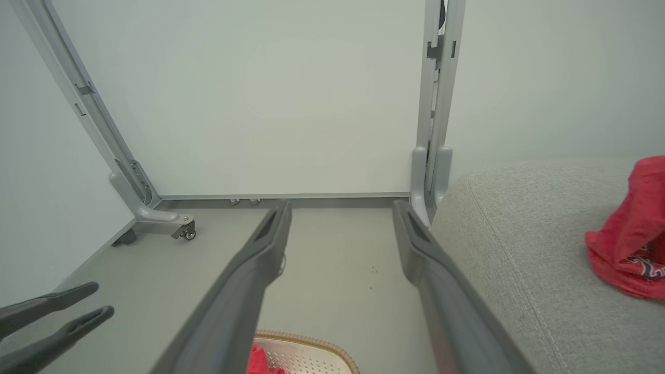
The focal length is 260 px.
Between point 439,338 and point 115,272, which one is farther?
point 115,272

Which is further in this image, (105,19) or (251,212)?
(251,212)

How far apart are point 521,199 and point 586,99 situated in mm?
530

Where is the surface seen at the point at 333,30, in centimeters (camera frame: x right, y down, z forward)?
(-0.1, -42.1, 60.0)

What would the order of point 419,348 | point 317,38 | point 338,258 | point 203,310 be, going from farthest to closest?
point 338,258 > point 317,38 > point 419,348 > point 203,310

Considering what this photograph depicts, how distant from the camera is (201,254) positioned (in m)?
0.839

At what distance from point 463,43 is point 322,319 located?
2.418ft

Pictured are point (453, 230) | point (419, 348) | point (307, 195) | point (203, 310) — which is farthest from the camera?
point (307, 195)

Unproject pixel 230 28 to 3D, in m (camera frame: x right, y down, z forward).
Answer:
(-0.261, -0.446, 0.623)

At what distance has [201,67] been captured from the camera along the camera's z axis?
68.9 centimetres

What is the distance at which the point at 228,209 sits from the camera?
1.026m

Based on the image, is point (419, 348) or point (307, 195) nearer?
point (419, 348)

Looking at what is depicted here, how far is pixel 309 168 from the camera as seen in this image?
83.4 cm

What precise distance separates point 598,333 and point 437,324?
9.50 inches

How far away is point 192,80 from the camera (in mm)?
713

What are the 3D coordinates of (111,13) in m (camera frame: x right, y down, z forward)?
(-0.595, -0.511, 0.627)

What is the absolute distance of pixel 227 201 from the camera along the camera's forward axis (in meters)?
1.068

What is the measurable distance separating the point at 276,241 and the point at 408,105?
0.692 metres

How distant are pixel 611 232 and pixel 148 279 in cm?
102.5

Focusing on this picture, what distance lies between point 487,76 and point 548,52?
0.446ft

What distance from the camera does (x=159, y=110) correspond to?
782 mm

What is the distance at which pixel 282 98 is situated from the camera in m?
0.712

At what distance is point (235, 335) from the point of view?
0.062 metres
